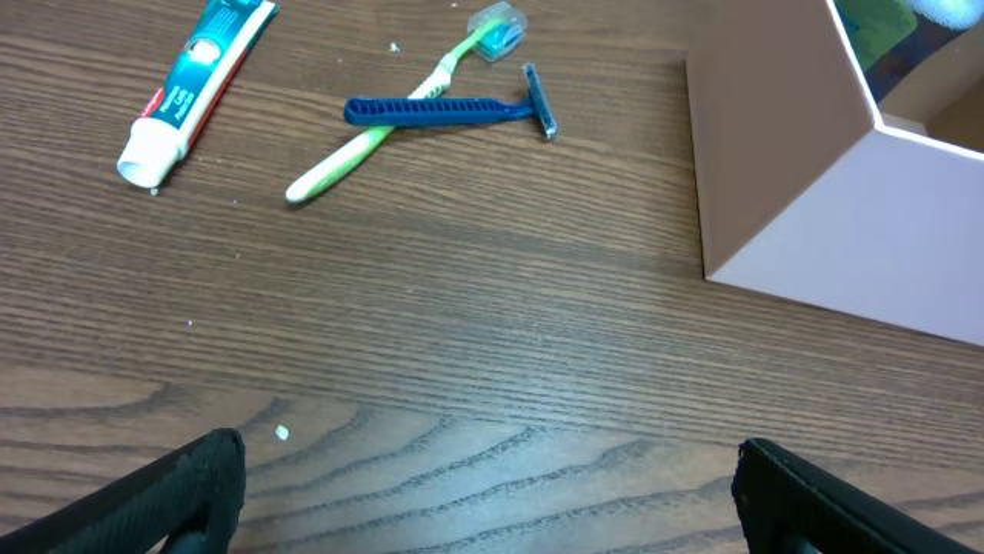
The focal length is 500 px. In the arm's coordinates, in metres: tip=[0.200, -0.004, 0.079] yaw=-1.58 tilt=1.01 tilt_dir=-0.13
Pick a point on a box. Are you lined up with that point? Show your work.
Box: pixel (841, 182)
Where the gripper would land if lowered vertically: (438, 510)
Gap right in the picture ≈ 0.131 m
Gap up in the picture ≈ 0.103 m
Picture right, in the arm's axes = (cos(yaw), sin(yaw)) = (cos(-1.58), sin(-1.58)) = (-0.009, -1.000)
Picture up, in the arm's axes = (-sin(yaw), cos(yaw)) = (1.000, -0.009)
Move = gap right * picture right + gap up * picture up = 0.131 * (-0.009, -1.000) + 0.103 * (1.000, -0.009) = (0.102, -0.132) m
Target = tip + move = (0.200, -0.004) + (0.102, -0.132) = (0.302, -0.136) m
Length of the move = sqrt(0.102^2 + (-0.132)^2) = 0.167 m
Lined up (within 0.02 m)? 0.167 >= 0.02, so no
